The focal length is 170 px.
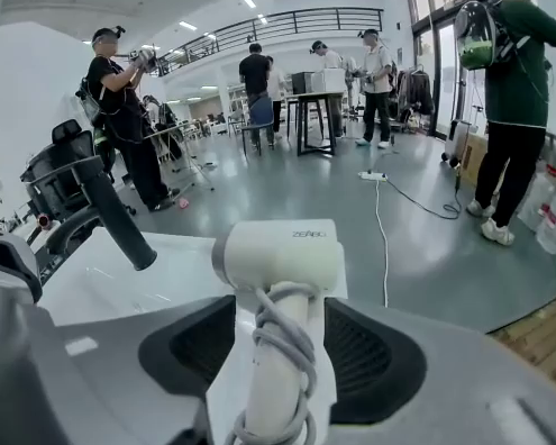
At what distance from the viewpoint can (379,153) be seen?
1.854 meters

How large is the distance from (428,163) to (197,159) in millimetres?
3471

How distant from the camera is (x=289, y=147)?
7.971 ft

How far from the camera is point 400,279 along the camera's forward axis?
61.2cm

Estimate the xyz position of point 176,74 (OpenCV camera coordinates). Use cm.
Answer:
(-354.0, -507.3, 414.7)

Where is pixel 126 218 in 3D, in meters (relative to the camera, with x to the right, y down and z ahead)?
(-0.211, -0.003, 0.190)

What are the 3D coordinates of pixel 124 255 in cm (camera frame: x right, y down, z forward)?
(-28.1, 6.4, 24.7)

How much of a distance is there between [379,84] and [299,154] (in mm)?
1432

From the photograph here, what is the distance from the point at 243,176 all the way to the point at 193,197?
547mm

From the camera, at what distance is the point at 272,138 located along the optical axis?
246.4 cm

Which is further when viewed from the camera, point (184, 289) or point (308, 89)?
point (308, 89)

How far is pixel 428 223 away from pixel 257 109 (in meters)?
2.375

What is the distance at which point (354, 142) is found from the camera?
2.375 m

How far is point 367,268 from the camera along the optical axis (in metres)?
0.691

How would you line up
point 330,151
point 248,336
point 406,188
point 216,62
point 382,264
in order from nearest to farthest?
point 248,336 < point 382,264 < point 406,188 < point 330,151 < point 216,62

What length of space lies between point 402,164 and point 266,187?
4.833 ft

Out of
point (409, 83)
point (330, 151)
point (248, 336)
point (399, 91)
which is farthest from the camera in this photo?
point (399, 91)

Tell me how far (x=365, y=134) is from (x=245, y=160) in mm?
1788

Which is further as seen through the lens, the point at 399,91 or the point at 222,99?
the point at 222,99

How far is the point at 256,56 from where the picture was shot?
1.723 meters

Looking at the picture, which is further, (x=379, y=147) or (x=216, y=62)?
(x=216, y=62)

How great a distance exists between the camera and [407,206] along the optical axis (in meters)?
0.979

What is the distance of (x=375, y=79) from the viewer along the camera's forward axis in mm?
1557
